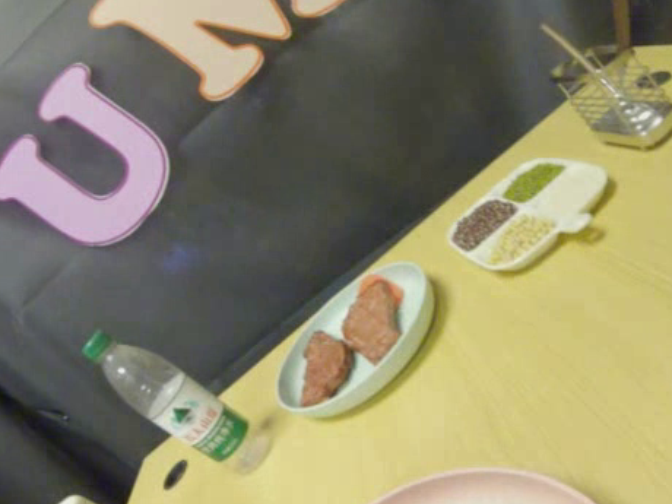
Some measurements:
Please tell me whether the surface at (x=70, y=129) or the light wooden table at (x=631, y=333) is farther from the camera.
the surface at (x=70, y=129)
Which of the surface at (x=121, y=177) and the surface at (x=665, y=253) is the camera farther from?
the surface at (x=121, y=177)
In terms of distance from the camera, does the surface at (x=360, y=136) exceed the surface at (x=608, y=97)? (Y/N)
Y
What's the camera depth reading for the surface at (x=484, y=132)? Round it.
75 cm
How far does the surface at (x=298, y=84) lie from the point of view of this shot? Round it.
72 cm
